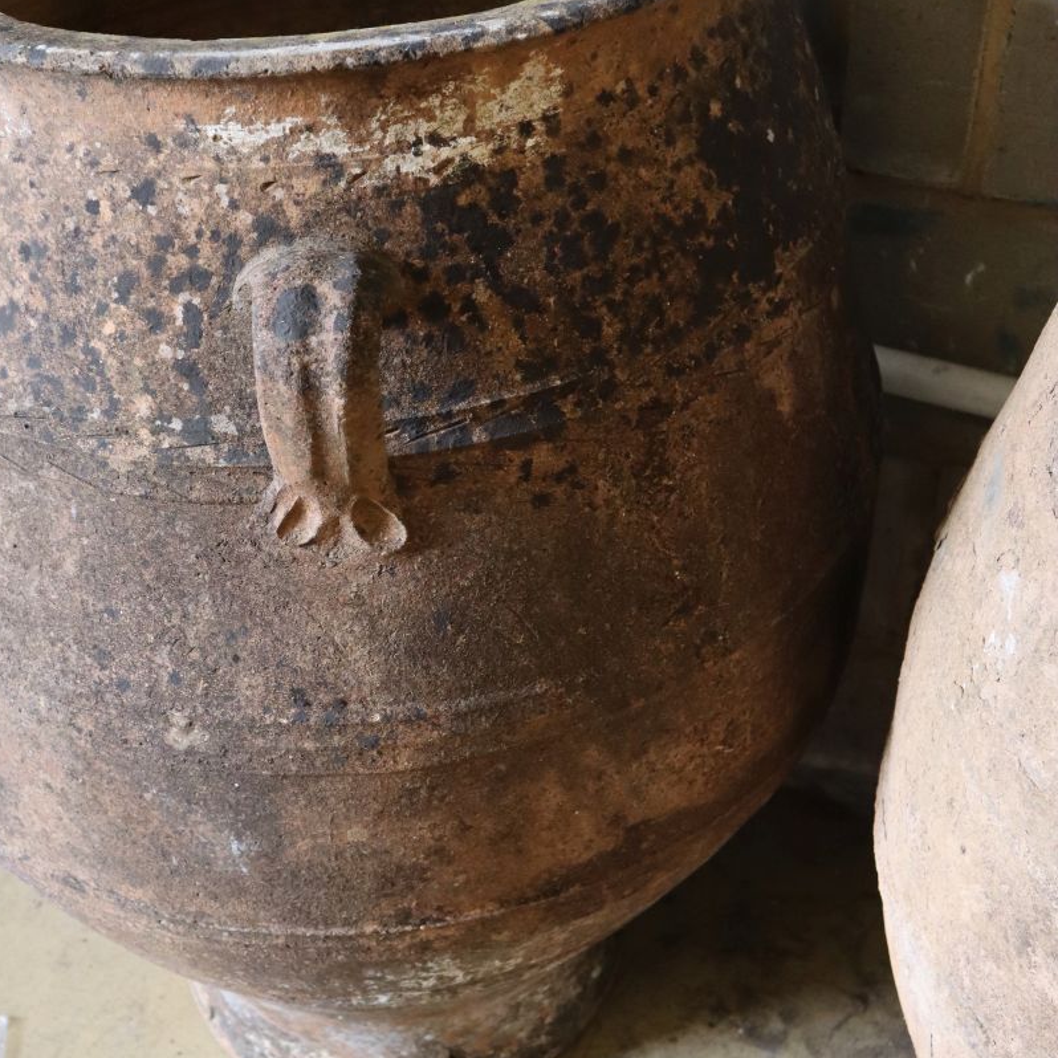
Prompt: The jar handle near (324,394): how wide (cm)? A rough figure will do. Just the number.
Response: 7

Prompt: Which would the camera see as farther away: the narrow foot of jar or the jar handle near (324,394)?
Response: narrow foot of jar

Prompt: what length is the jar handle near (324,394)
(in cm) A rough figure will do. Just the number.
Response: 17

